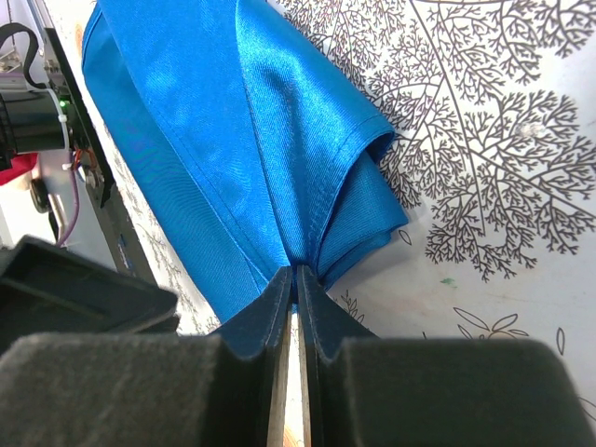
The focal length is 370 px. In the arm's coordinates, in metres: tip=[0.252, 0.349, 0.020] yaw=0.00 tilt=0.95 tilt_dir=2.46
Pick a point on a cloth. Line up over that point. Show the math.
Cloth: at (249, 143)
Where the gripper would land: (309, 268)
Offset right in the picture ≈ -0.026 m
Offset up in the picture ≈ 0.050 m
Picture right, in the arm's axes = (cos(yaw), sin(yaw)) = (cos(0.00), sin(0.00)) = (1.000, 0.000)
Picture up, in the arm's axes = (-sin(yaw), cos(yaw)) = (0.000, 1.000)
Move = offset right * picture right + offset up * picture up = -0.026 * (1.000, 0.000) + 0.050 * (0.000, 1.000) = (-0.026, 0.050) m
New position = tip + move = (0.252, 0.349) + (-0.026, 0.050) = (0.226, 0.399) m
Distance to move = sqrt((-0.026)^2 + 0.050^2) = 0.056 m
Already lined up (within 0.02 m)? 0.056 >= 0.02, so no
